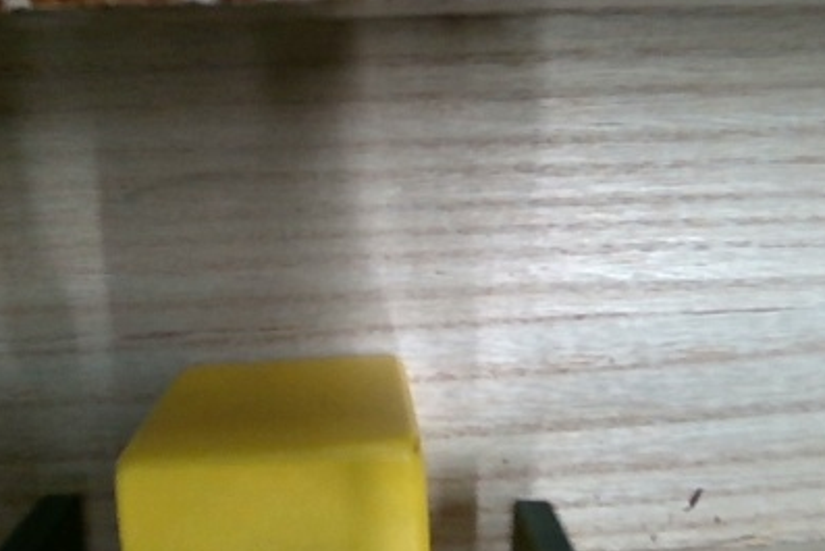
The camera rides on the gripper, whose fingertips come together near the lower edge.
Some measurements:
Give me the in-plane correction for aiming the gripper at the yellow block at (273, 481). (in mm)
3 millimeters left, 25 millimeters up

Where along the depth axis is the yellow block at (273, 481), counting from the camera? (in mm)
125 millimeters

